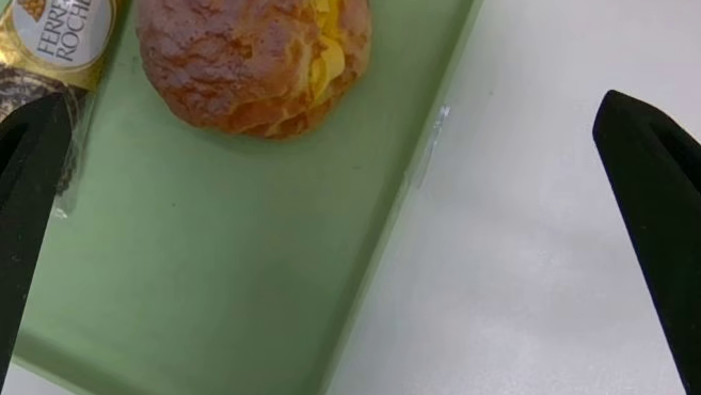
Q1. Give me the depth of the point at 395,258.
A1. In camera coordinates, the point at 395,258 has a depth of 24.6cm.

Q2. What's the depth of the bun at 243,21 in this frame?
A2. Measured from the camera, the bun at 243,21 is 18.7cm away.

Q3. Find the distance between the point at 512,238 and the camera.
A3. The camera is separated from the point at 512,238 by 24.4cm.

Q4. Estimate the camera's range to the point at 427,287.
A4. The camera is separated from the point at 427,287 by 24.5cm.

Q5. Estimate the distance that separates the point at 271,331 and the bun at 243,21.
A5. The direct distance between the point at 271,331 and the bun at 243,21 works out to 11.2cm.

